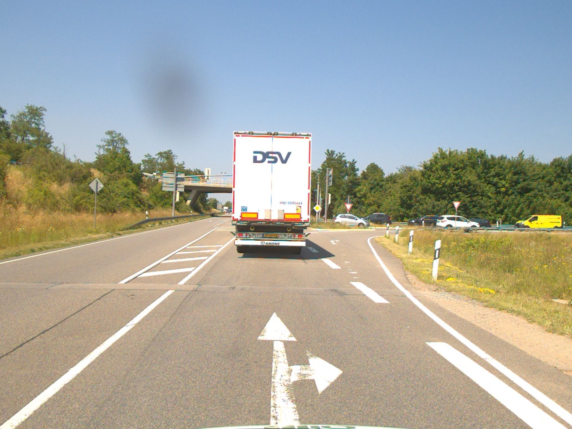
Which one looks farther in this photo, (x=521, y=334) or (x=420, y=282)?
(x=420, y=282)

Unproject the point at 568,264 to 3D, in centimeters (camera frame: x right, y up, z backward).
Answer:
(678, -113, -1391)

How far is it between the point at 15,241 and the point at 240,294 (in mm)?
15463

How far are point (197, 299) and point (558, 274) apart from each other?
26.8 feet

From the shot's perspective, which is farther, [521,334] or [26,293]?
[26,293]

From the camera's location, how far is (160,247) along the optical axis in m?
23.5

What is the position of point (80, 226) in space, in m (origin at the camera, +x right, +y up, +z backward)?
(-12.50, -0.70, -35.03)

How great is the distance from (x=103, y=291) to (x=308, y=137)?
388 inches

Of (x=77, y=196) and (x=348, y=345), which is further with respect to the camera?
(x=77, y=196)

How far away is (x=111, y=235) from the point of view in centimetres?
3112

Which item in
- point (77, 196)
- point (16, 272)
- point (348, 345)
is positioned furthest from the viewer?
point (77, 196)

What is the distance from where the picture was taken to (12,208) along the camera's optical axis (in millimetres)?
32031

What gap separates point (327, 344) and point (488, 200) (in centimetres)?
7527

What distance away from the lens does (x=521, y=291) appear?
1239 cm

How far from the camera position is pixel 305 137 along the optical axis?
18.7 m

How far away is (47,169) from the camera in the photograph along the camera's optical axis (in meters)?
46.5

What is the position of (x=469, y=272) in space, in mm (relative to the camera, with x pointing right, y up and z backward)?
(5198, -1582, -16451)

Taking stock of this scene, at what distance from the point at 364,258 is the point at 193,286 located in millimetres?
9685

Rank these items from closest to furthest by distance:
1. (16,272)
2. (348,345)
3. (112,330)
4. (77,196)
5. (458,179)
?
(348,345) → (112,330) → (16,272) → (77,196) → (458,179)

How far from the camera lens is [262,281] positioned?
12.8 meters

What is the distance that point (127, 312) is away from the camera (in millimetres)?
8517

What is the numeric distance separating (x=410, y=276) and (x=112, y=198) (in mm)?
43876

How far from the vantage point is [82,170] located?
191 ft
